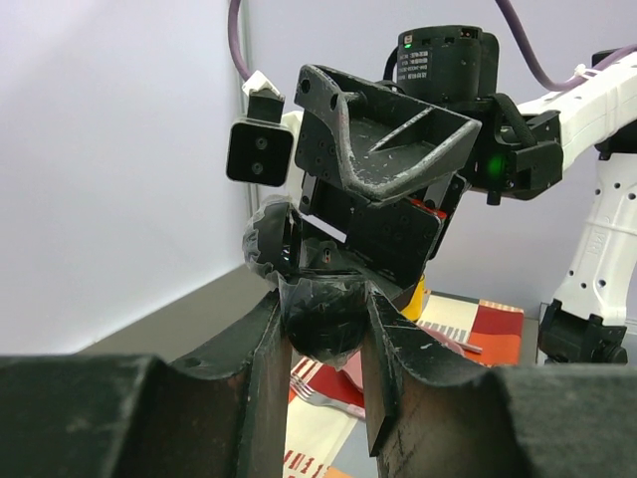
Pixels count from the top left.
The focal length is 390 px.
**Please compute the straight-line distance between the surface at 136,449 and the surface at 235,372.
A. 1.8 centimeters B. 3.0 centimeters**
B

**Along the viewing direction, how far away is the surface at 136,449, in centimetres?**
3.4 centimeters

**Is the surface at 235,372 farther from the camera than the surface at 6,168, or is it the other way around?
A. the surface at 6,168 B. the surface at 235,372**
A

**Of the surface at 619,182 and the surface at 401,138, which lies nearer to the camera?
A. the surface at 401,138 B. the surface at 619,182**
A

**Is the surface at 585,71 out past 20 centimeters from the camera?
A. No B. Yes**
B

